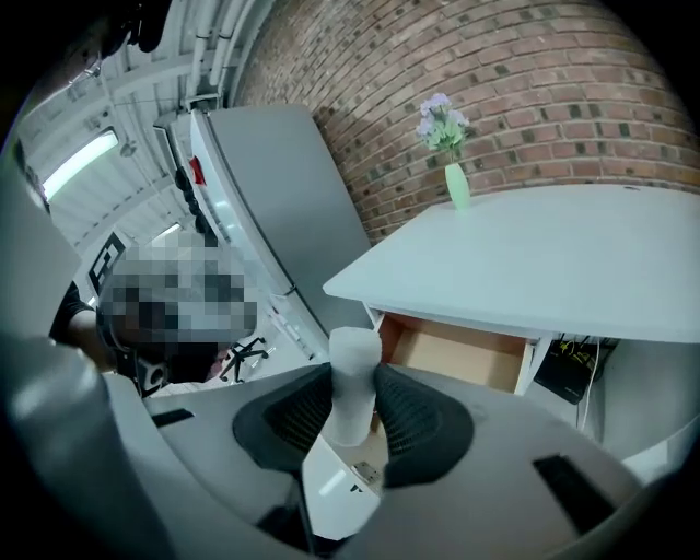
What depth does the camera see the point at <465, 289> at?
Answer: 0.171 metres
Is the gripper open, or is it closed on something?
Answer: The gripper is closed around a white object.
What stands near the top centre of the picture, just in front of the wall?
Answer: A pale green vase with purple flowers
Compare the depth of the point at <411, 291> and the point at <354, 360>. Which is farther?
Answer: the point at <411, 291>
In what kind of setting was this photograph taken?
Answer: An indoor room with a brick wall
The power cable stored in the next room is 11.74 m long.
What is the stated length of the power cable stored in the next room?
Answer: 11.74 m
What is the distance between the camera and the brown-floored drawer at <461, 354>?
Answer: 0.316 metres
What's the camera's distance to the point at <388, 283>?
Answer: 0.253 metres
